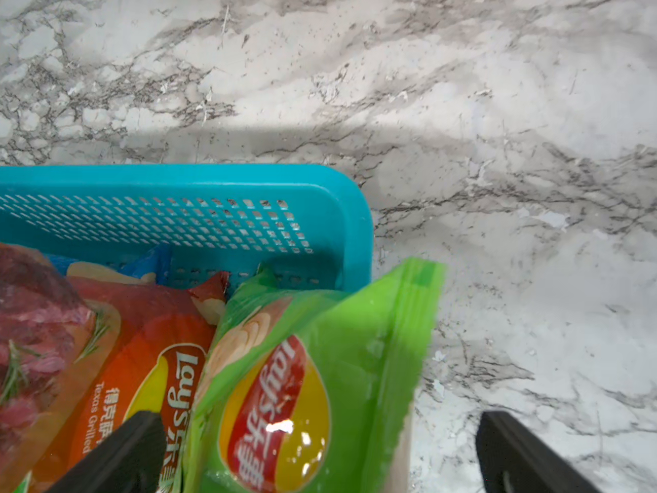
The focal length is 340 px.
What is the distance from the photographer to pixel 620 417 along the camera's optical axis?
0.732 ft

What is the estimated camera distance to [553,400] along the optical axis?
231 mm

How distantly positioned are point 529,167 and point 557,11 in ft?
0.40

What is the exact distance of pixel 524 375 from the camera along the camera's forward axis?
0.772 ft

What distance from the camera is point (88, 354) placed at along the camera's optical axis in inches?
5.63

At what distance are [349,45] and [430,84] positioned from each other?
0.08 m

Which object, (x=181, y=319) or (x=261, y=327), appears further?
(x=181, y=319)

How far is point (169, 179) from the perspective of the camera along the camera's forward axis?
0.626 ft

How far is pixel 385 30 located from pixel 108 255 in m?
0.31

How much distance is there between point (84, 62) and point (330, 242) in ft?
1.16

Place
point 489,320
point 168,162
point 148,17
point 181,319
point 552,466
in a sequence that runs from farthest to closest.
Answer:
point 148,17, point 168,162, point 489,320, point 181,319, point 552,466

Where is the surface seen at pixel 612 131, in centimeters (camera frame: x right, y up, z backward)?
(20.0, 7.6, -24.9)

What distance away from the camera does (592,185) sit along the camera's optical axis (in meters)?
0.25

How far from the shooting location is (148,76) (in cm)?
33.7

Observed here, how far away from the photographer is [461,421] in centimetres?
23.7

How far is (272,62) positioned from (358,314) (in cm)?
29.3

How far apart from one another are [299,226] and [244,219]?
1.42 inches

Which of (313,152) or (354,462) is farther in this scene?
(313,152)

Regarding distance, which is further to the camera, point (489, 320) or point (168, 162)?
point (168, 162)

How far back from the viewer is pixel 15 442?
0.12m

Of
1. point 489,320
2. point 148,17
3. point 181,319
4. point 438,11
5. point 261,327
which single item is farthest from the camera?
point 148,17

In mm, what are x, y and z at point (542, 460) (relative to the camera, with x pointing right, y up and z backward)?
(42, -40, -70)

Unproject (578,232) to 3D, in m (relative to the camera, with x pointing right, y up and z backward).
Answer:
(0.171, 0.009, -0.243)
